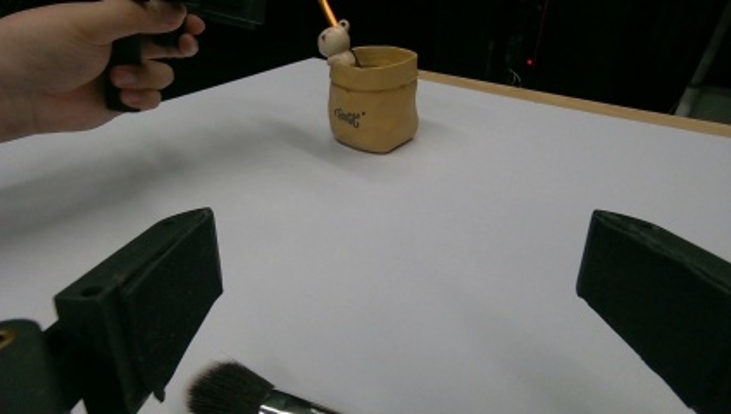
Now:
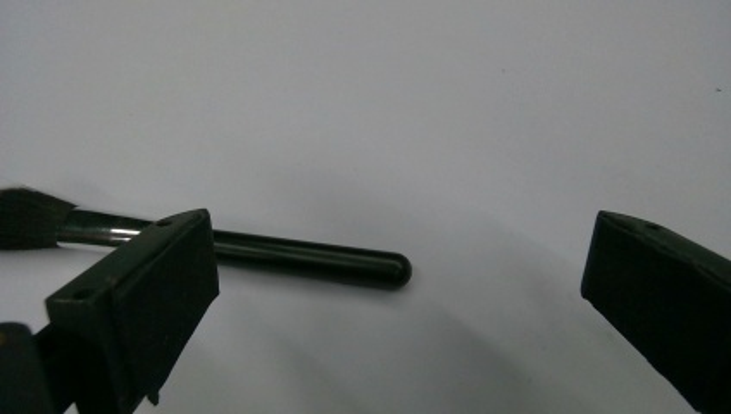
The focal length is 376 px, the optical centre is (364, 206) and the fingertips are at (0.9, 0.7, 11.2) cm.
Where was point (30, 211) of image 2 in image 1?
[241, 387]
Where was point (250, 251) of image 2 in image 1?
out of view
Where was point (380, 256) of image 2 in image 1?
out of view
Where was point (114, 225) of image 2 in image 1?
[309, 410]
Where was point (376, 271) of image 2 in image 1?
out of view
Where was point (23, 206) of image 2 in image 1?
[236, 382]
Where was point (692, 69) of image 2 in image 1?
out of view
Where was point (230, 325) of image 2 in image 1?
out of view
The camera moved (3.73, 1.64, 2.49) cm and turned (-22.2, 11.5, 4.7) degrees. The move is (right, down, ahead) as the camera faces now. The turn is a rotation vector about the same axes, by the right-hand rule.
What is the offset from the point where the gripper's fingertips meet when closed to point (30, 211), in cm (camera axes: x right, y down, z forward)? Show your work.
In image 1: (241, 387)
Lens distortion: small
Corrected for the turn = (241, 387) rotated by (22.2, -11.5, -4.7) degrees = (178, 248)
Parallax in x = 178 - 30 = 148 px
Pixels from centre = 178 - 364 = -186 px
Depth = (focal length * move right - pixels from centre * move ahead) / parallax = (376 * 3.73 - (-186) * 2.49) / 148 = (1402.48 - (-463.14)) / 148 = 1865.62 / 148 = 12.6 cm
Right of the camera = (x - centre x) * depth / focal length = (30 - 364) * 12.6 / 376 = -11.2 cm
Down from the camera = (y - centre y) * depth / focal length = (211 - 206) * 12.6 / 376 = 0.2 cm
From the fingertips = (right, down, depth) - fingertips = (-11.2, 0.2, 12.6) - (0.9, 0.7, 11.2) = (-12.1, -0.5, 1.4) cm
Would the fingertips close on that exact spot? no
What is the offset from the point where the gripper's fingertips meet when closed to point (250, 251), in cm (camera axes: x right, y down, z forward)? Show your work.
In image 1: out of view, so can't triangulate
Estimated depth ≈ 12.3 cm
Right of the camera = (x - centre x) * depth / focal length = (250 - 364) * 12.3 / 376 = -3.7 cm
Down from the camera = (y - centre y) * depth / focal length = (251 - 206) * 12.3 / 376 = 1.5 cm
From the fingertips = (right, down, depth) - fingertips = (-3.7, 1.5, 12.3) - (0.9, 0.7, 11.2) = (-4.6, 0.8, 1.1) cm
Would the fingertips close on that exact spot? maybe
